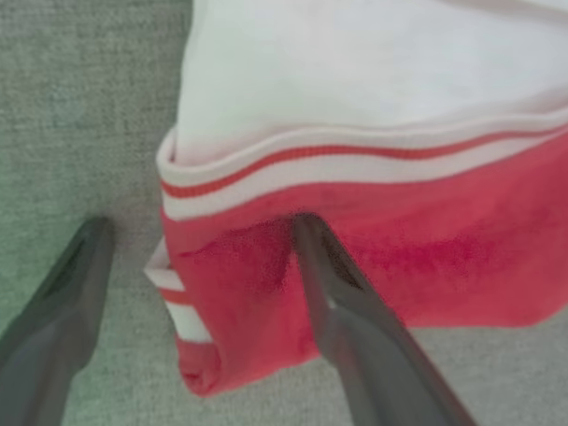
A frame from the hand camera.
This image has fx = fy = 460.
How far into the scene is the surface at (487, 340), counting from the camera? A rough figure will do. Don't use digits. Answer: fifteen centimetres
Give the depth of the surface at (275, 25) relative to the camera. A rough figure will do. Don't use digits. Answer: eight centimetres
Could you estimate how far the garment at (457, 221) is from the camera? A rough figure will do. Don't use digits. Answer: twelve centimetres
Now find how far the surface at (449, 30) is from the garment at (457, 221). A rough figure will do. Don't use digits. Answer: five centimetres
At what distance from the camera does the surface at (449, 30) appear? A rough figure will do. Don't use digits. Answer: nine centimetres
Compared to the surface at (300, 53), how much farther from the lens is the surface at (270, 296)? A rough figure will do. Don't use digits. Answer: two centimetres
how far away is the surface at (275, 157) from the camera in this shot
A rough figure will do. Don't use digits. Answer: nine centimetres
